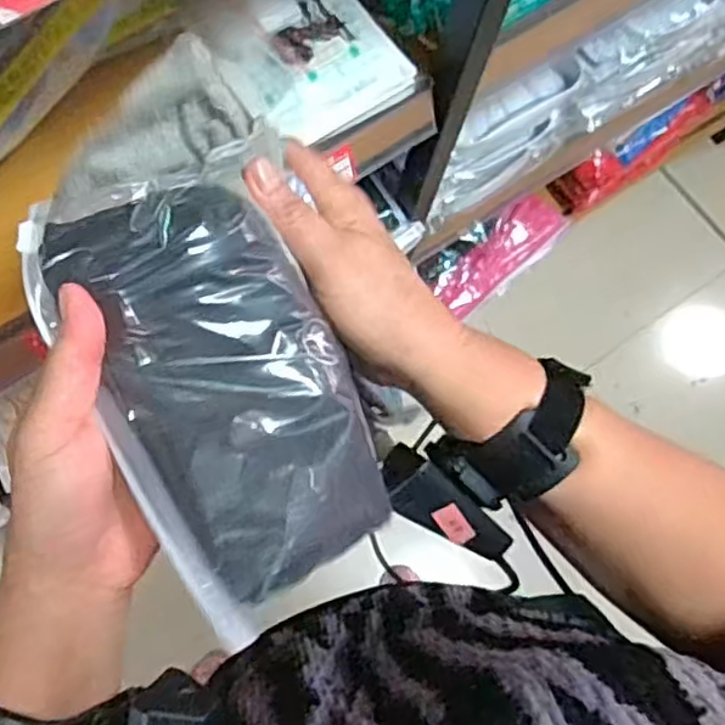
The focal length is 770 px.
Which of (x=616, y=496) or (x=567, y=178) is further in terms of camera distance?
(x=567, y=178)

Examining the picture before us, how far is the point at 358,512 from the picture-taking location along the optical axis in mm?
314

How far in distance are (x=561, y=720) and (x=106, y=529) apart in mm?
171

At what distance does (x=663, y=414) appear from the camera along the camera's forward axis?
1655mm

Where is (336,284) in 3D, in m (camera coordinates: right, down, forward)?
(-0.013, -0.034, 0.330)

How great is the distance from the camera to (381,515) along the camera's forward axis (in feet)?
1.072

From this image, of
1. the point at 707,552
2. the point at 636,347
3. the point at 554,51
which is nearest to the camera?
the point at 707,552

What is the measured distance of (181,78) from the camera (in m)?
0.306

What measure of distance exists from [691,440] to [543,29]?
1102 millimetres

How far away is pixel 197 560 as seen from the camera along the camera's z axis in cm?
26.9

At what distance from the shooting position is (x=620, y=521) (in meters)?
0.356

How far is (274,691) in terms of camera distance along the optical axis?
314 millimetres

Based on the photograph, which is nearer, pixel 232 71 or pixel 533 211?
pixel 232 71

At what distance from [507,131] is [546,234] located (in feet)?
1.090

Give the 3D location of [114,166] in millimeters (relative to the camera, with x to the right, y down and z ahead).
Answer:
(-110, -87, 330)

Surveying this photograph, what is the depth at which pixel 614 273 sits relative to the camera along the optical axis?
1912mm

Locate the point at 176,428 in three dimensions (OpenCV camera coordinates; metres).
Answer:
(-0.071, 0.025, 0.283)

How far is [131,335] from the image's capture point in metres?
0.293

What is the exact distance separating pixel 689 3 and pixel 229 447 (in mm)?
848

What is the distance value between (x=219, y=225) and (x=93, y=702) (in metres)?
0.197

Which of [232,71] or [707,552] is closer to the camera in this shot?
[707,552]

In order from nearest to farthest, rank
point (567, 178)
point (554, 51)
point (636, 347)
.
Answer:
point (554, 51) → point (567, 178) → point (636, 347)

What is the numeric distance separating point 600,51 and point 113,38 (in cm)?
54.3
